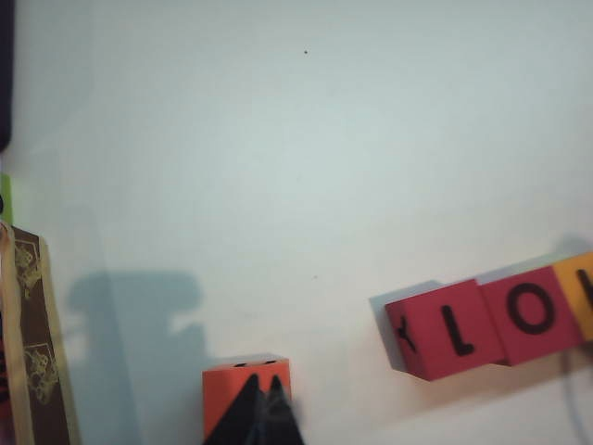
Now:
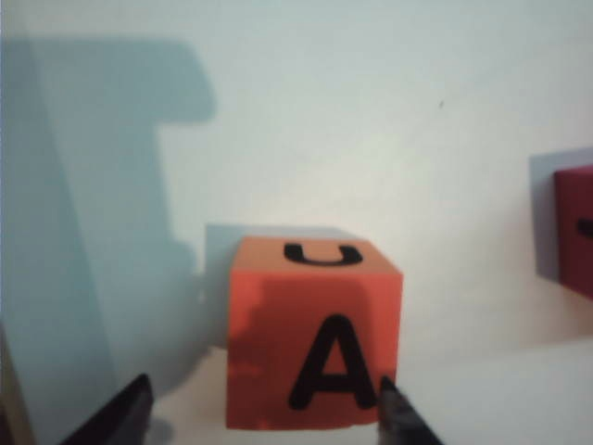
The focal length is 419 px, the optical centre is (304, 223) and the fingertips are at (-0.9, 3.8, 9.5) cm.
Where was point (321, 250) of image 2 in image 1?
[254, 362]
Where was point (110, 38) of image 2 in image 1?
[150, 271]
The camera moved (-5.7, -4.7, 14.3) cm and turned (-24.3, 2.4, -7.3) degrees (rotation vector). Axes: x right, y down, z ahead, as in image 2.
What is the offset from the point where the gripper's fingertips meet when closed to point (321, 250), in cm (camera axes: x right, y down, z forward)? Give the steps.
Same point in image 1: (254, 362)
Lens distortion: small
With the camera's turn undone = (254, 362) rotated by (24.3, -2.4, 7.3) degrees = (233, 172)
Disparity in x = 233 − 321 = -88 px
Pixels from centre = 233 − 304 = -71 px
Depth = (focal length × move right − pixels from centre × move ahead) / disparity = (419 × (-5.7) − (-71) × 14.3) / (-88) = (-2388.3 − (-1015.3)) / (-88) = -1373 / (-88) = 15.6 cm
Right of the camera = (x − centre x) × depth / focal length = (321 − 304) × 15.6 / 419 = 0.6 cm
Down from the camera = (y − centre y) × depth / focal length = (250 − 223) × 15.6 / 419 = 1.0 cm
Offset = (right, down, depth) − fingertips = (0.6, 1.0, 15.6) − (-0.9, 3.8, 9.5) = (1.5, -2.8, 6.1) cm
Is that point where the fingertips would close? no
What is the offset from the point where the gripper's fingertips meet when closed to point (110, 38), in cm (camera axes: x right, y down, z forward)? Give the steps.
Same point in image 1: (150, 271)
Lens distortion: small, but there's too little parallax to triangulate reliably
Estimated depth ≈ 16.0 cm
Right of the camera = (x − centre x) × depth / focal length = (110 − 304) × 16.0 / 419 = -7.4 cm
Down from the camera = (y − centre y) × depth / focal length = (38 − 223) × 16.0 / 419 = -7.1 cm
Offset = (right, down, depth) − fingertips = (-7.4, -7.1, 16.0) − (-0.9, 3.8, 9.5) = (-6.5, -10.9, 6.5) cm
Is that point where the fingertips would close? no
